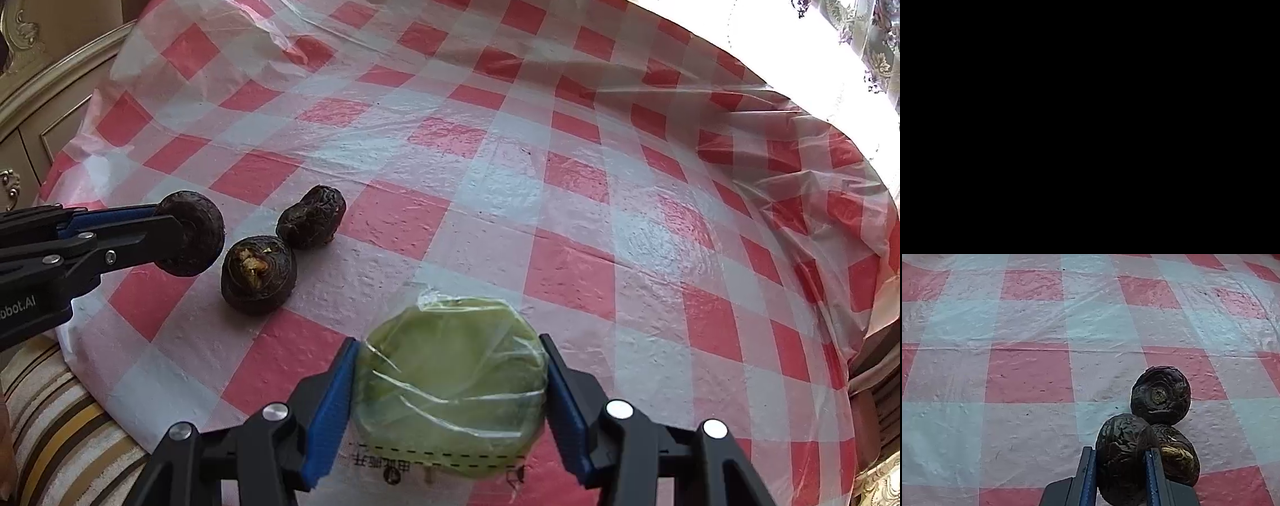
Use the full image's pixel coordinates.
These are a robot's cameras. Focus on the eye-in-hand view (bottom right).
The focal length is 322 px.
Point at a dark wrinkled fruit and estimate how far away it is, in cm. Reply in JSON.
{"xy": [1121, 477], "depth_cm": 11.6}
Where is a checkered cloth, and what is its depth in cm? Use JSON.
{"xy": [1018, 284], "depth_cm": 27.5}
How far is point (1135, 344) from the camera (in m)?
0.250
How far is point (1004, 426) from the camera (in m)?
0.175
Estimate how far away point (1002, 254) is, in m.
0.312
